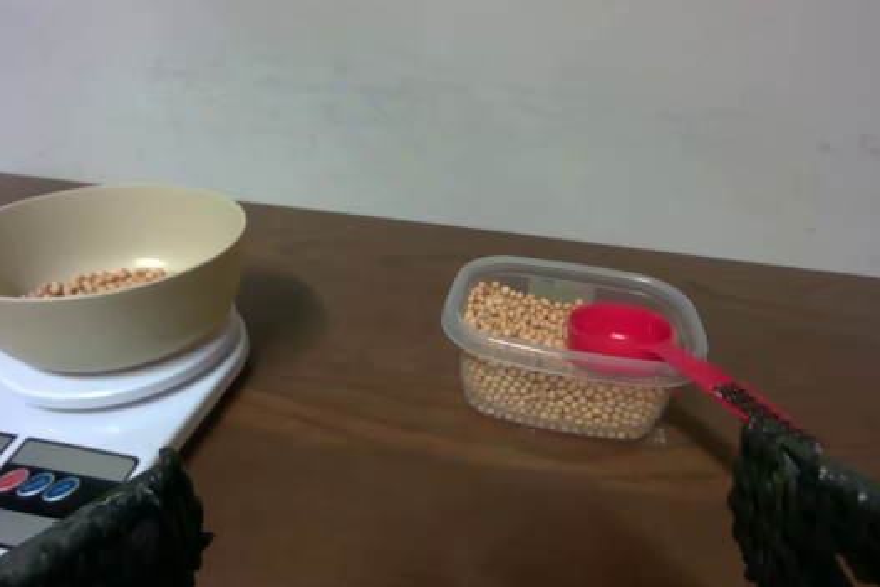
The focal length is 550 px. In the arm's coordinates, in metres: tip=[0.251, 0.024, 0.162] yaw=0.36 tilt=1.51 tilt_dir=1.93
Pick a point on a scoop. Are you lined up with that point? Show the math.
Scoop: at (616, 329)
Spot straight below the gripper: below the picture
Error right in the picture ~ 0.111 m
Error up in the picture ~ 0.231 m
Picture right, in the arm's axes = (cos(yaw), sin(yaw)) = (cos(0.36), sin(0.36)) = (0.936, 0.352)
Picture up, in the arm's axes = (-sin(yaw), cos(yaw)) = (-0.352, 0.936)
Move = error right * picture right + error up * picture up = 0.111 * (0.936, 0.352) + 0.231 * (-0.352, 0.936) = (0.023, 0.255) m
Target = tip + move = (0.251, 0.024) + (0.023, 0.255) = (0.274, 0.279) m
Length of the move = sqrt(0.023**2 + 0.255**2) = 0.256 m
Lined up (within 0.02 m)? 0.256 >= 0.02, so no
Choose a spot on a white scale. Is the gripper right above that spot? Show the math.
White scale: at (36, 436)
Spot straight below the gripper: below the picture
Error right in the picture ~ -0.216 m
Error up in the picture ~ 0.154 m
Picture right, in the arm's axes = (cos(yaw), sin(yaw)) = (cos(0.36), sin(0.36)) = (0.936, 0.352)
Picture up, in the arm's axes = (-sin(yaw), cos(yaw)) = (-0.352, 0.936)
Move = error right * picture right + error up * picture up = -0.216 * (0.936, 0.352) + 0.154 * (-0.352, 0.936) = (-0.256, 0.068) m
Target = tip + move = (0.251, 0.024) + (-0.256, 0.068) = (-0.005, 0.092) m
Length of the move = sqrt((-0.256)**2 + 0.068**2) = 0.265 m
Lined up (within 0.02 m)? 0.265 >= 0.02, so no
